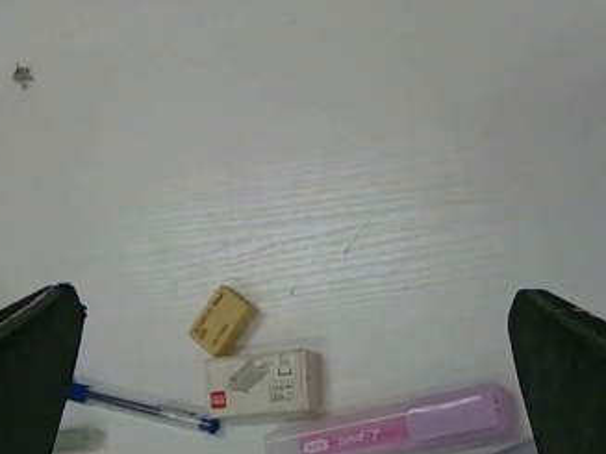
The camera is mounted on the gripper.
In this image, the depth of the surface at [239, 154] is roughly 414 mm.
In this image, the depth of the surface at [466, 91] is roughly 373 mm.
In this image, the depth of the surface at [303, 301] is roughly 379 mm.
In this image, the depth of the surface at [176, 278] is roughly 410 mm.
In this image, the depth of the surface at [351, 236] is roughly 377 mm.
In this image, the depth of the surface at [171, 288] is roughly 409 mm.
